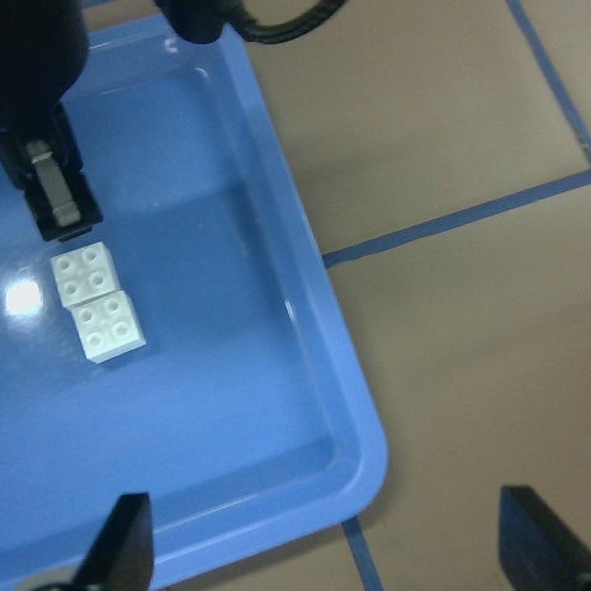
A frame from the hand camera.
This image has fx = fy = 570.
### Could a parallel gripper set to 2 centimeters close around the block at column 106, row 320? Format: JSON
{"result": false}

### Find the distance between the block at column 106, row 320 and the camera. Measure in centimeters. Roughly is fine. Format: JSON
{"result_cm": 33}

